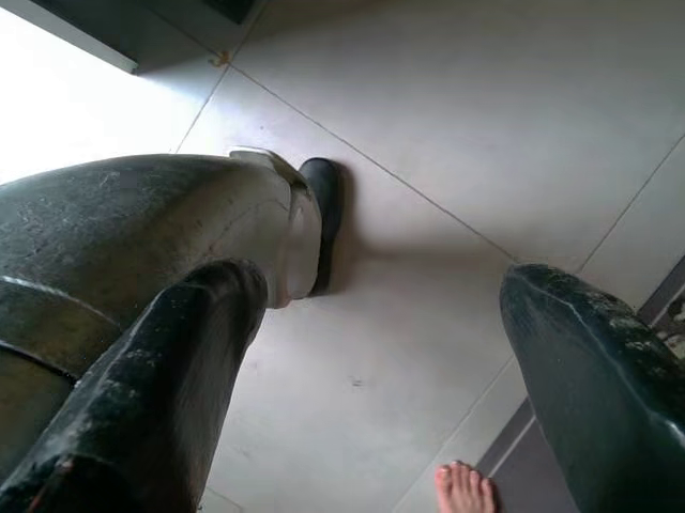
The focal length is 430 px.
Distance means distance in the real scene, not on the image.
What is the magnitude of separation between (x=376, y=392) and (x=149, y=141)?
0.48 m

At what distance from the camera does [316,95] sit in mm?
573

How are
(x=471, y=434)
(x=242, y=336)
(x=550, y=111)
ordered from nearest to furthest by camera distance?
1. (x=242, y=336)
2. (x=550, y=111)
3. (x=471, y=434)

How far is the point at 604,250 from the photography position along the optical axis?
1.944ft

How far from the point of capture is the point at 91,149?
1.941 feet

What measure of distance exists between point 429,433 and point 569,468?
62.6 centimetres

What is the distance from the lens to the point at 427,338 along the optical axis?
2.029 ft

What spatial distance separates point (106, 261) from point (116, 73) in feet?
1.92

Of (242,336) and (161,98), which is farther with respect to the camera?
(161,98)

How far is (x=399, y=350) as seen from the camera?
623 mm

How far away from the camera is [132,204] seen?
4.66 inches

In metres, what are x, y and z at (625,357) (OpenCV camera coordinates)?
(0.041, 0.015, 0.062)

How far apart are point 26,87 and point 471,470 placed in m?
0.82

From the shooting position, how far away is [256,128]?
1.894ft

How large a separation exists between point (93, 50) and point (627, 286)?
74.6cm

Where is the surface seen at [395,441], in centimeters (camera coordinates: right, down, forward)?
(8.2, 29.2, 65.9)

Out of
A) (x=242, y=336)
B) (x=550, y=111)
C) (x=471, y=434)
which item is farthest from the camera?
(x=471, y=434)

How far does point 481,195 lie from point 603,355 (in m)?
0.54

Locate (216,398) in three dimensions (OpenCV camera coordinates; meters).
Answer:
(-0.023, 0.027, 0.078)

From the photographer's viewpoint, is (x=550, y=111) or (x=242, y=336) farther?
(x=550, y=111)

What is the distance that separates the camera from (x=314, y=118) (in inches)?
22.56

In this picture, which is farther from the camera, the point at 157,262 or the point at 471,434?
the point at 471,434

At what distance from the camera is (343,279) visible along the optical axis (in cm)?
60.9
